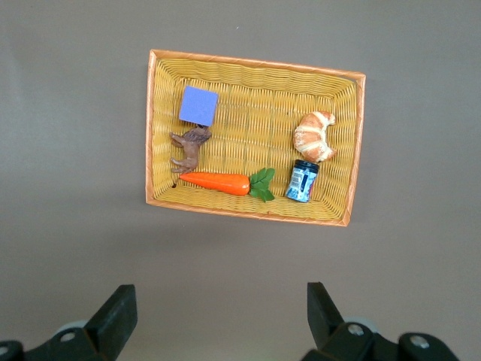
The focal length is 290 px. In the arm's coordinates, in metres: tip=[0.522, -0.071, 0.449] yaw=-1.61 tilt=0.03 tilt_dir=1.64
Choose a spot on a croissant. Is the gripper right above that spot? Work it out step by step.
Croissant: at (310, 134)
Where the gripper would land: (240, 187)
Error right in the picture ≈ 0.131 m
Error up in the picture ≈ 0.100 m
Picture right, in the arm's axes = (cos(yaw), sin(yaw)) = (cos(-1.61), sin(-1.61)) = (-0.039, -0.999)
Picture up, in the arm's axes = (-sin(yaw), cos(yaw)) = (0.999, -0.039)
Move = error right × picture right + error up × picture up = 0.131 × (-0.039, -0.999) + 0.100 × (0.999, -0.039) = (0.095, -0.135) m
New position = tip + move = (0.522, -0.071) + (0.095, -0.135) = (0.617, -0.206) m
Length of the move = √(0.095² + (-0.135)²) = 0.165 m
Lined up (within 0.02 m)? 0.165 ≥ 0.02, so no
